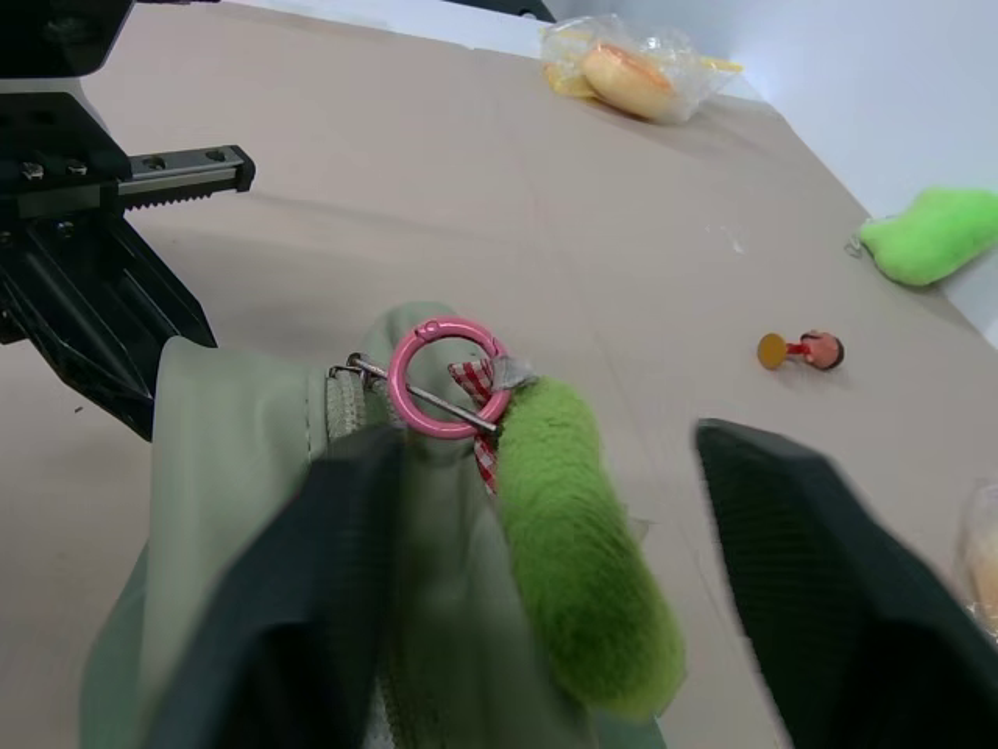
Moving the lime-green plush keychain at (601, 617) horizontally to reach the pink clip: right or left?
Answer:
left
Which horizontal direction in the frame leads the green plush keychain at (947, 227) to the lime-green plush keychain at (601, 617)?
Answer:
left
Is the lime-green plush keychain at (601, 617) under 3.1 cm wide? (Y/N)
Answer:
Y
If the robot picked up the green plush keychain at (947, 227), which way would it have to carry it in the image to reach the lime-green plush keychain at (601, 617), down or up?
Answer:
down
